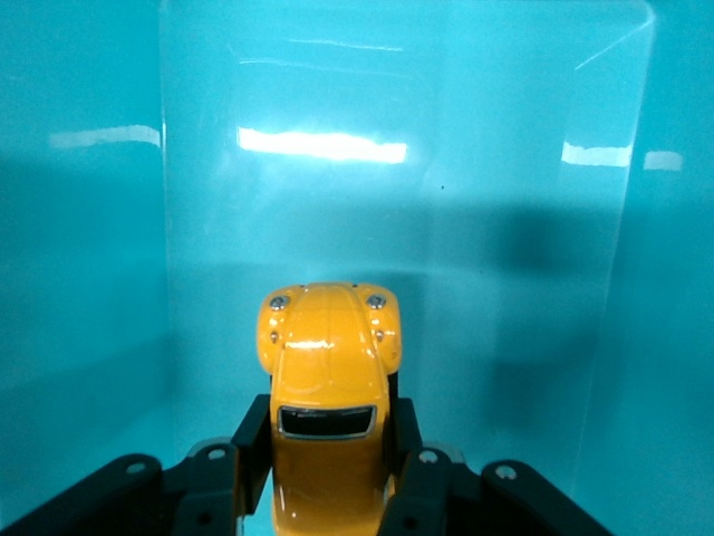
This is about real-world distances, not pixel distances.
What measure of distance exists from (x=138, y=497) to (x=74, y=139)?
0.122 metres

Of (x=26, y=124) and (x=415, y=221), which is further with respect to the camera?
(x=415, y=221)

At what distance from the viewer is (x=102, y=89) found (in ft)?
0.533

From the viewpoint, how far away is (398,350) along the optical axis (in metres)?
0.140

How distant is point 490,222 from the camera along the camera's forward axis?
20.5 cm

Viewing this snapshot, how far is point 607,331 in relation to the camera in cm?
20.8

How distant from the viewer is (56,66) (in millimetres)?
141

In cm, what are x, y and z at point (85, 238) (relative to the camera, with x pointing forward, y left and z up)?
(16.0, 10.3, 1.3)

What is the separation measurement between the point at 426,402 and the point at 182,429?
13.5 cm

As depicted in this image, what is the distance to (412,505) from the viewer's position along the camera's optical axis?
9.1 cm

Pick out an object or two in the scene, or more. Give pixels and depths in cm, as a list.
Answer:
- bin wall (402, 145): 20.2 cm

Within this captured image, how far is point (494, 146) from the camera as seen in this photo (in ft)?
0.651

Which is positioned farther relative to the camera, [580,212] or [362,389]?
[580,212]

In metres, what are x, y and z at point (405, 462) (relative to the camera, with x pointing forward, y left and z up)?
(0.117, -0.012, -0.052)

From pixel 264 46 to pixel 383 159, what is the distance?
0.075 meters

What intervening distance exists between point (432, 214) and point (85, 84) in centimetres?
14.9

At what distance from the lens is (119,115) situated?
17.4 centimetres

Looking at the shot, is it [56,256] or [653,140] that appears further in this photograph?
[653,140]
